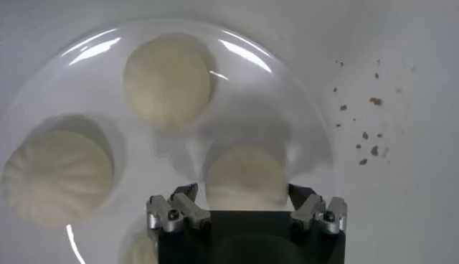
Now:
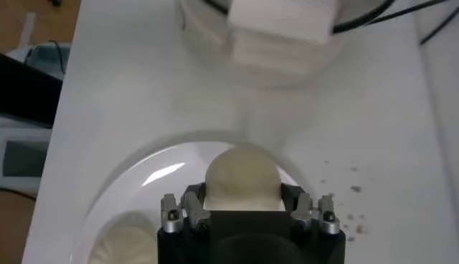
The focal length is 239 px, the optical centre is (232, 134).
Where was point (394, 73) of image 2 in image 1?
out of view
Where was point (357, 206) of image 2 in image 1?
[375, 123]
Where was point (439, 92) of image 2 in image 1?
out of view
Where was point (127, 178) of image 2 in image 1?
[62, 69]
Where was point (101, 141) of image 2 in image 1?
[26, 21]
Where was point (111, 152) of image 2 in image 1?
[43, 38]
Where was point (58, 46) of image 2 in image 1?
out of view
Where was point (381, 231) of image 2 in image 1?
[400, 154]
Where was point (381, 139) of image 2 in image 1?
[416, 40]
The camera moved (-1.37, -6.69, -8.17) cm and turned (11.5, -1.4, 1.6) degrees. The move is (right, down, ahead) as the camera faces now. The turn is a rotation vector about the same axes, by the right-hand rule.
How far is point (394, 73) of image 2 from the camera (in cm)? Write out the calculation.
Match in image 1: out of view, so can't triangulate
Estimated depth ≈ 40.1 cm
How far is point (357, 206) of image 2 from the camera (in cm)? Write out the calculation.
Match in image 1: (375, 123)
Lens distortion: small
Without the rotation = (375, 123) rotated by (-11.5, 1.4, -1.6) degrees = (385, 167)
Disparity in y = 167 - 206 = -39 px
Pixels from centre = 167 - 134 = 33 px
Depth = (focal length × move down - pixels from centre × move ahead) / disparity = (239 × (-6.69) - 33 × (-8.17)) / (-39) = (-1598.91 - (-269.61)) / (-39) = -1329.3 / (-39) = 34.1 cm
